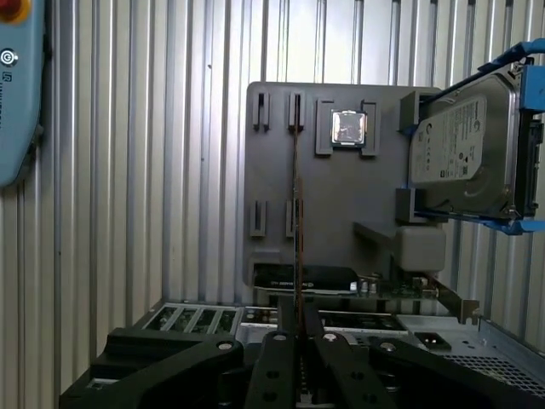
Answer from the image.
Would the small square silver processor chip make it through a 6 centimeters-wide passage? Yes
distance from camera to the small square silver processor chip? 33.6 centimeters
